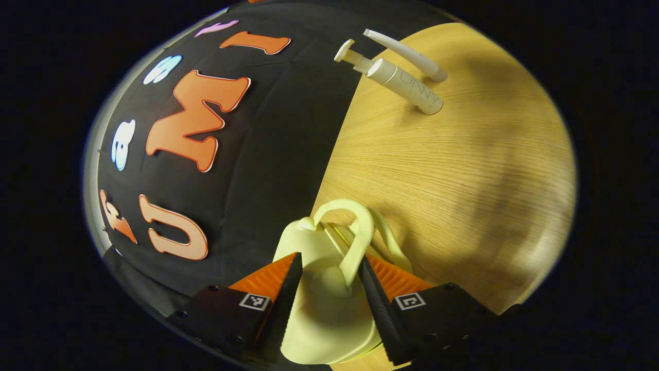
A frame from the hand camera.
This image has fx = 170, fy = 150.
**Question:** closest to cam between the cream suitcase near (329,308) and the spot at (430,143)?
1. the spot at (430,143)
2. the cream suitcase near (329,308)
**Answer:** 2

